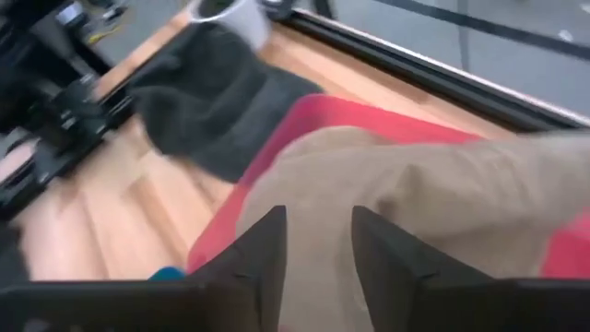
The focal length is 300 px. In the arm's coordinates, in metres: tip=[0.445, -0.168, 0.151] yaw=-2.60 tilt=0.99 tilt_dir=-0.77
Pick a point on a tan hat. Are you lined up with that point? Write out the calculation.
Tan hat: at (415, 204)
Spot straight below the gripper: (379, 295)
Error right in the picture ≈ 0.038 m
Error up in the picture ≈ 0.033 m
Picture right, in the arm's axes = (cos(yaw), sin(yaw)) = (cos(-2.60), sin(-2.60)) = (-0.857, -0.516)
Picture up, in the arm's axes = (-sin(yaw), cos(yaw)) = (0.516, -0.857)
Move = error right × picture right + error up × picture up = 0.038 × (-0.857, -0.516) + 0.033 × (0.516, -0.857) = (-0.016, -0.048) m
Goal = tip + move = (0.445, -0.168) + (-0.016, -0.048) = (0.429, -0.216) m
Distance to move = √((-0.016)² + (-0.048)²) = 0.051 m
Lined up (within 0.02 m)? 0.051 ≥ 0.02, so no
